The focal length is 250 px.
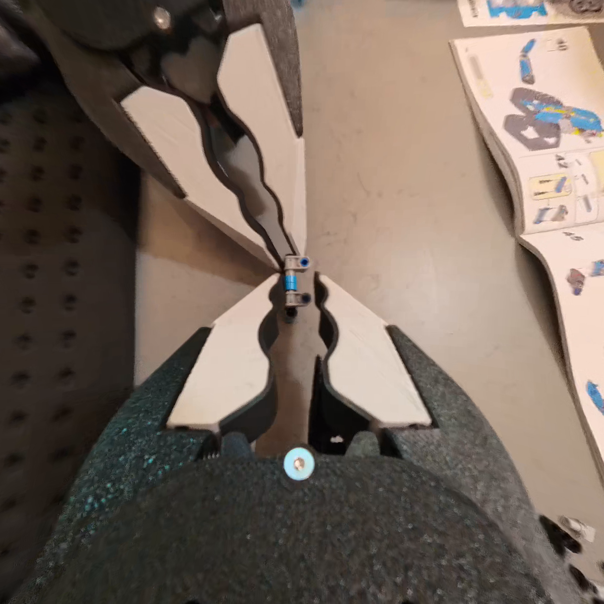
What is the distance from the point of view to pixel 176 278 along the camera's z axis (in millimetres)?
177

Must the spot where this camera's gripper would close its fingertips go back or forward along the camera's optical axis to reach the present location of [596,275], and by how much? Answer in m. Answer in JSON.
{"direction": "forward", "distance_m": 0.026}

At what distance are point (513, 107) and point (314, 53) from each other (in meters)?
0.17

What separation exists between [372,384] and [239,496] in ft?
0.14

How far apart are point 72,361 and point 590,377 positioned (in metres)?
0.33

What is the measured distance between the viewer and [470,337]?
18.2cm

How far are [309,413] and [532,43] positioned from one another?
1.207ft

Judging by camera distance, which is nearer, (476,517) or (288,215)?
(476,517)

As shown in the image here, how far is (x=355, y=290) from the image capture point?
0.18 meters

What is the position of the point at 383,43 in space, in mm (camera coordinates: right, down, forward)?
(71, -225, 221)

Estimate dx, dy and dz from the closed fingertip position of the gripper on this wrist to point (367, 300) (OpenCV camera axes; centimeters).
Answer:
(4.8, 1.4, 3.0)

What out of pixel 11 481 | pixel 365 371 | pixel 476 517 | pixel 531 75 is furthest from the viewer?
pixel 531 75

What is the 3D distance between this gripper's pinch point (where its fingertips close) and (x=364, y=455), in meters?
0.11

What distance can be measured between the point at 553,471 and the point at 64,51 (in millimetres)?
336

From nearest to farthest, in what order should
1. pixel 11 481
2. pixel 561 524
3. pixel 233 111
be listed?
pixel 233 111
pixel 11 481
pixel 561 524

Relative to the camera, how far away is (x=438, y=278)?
7.40 inches

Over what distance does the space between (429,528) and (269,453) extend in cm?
13.8

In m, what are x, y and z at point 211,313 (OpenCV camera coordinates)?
(-0.062, 0.008, 0.174)

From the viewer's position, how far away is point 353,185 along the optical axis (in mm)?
197

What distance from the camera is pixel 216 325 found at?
95 mm

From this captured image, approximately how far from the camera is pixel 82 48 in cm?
9.4

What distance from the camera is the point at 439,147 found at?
207 millimetres

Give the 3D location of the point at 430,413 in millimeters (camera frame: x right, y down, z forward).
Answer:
(33, 29, 65)

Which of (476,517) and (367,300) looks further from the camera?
(367,300)

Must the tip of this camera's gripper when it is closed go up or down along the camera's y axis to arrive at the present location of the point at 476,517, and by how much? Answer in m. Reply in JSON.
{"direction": "down", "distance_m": 0.053}

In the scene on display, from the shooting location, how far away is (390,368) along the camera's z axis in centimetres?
7.8

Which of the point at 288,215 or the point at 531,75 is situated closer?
the point at 288,215
